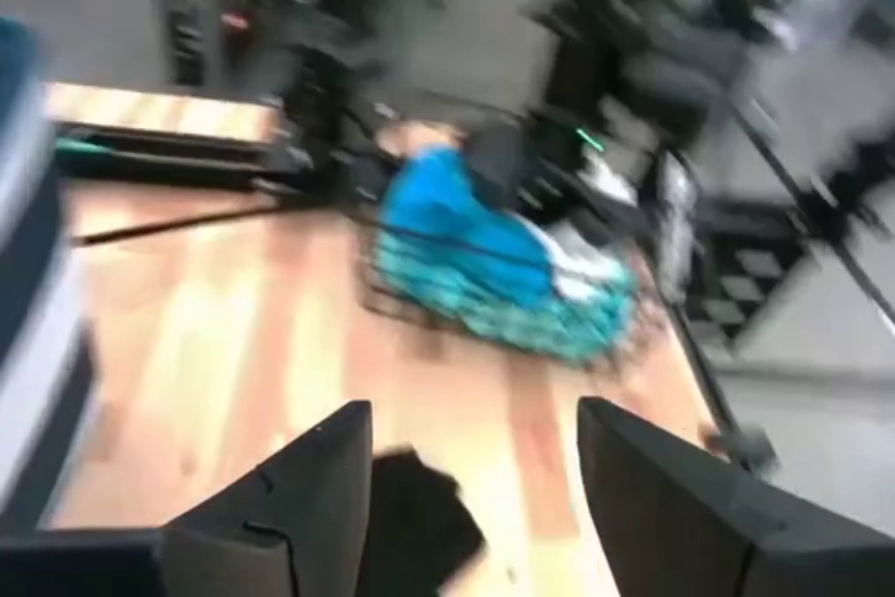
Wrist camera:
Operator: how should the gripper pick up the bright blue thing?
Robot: pinch it gently and lift slowly
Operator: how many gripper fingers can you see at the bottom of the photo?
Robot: two
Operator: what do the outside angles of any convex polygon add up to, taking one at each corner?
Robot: they always add up to 360 degrees.
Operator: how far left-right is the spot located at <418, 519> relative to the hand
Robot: left 0.019 m
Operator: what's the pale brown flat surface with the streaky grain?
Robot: a wooden tabletop
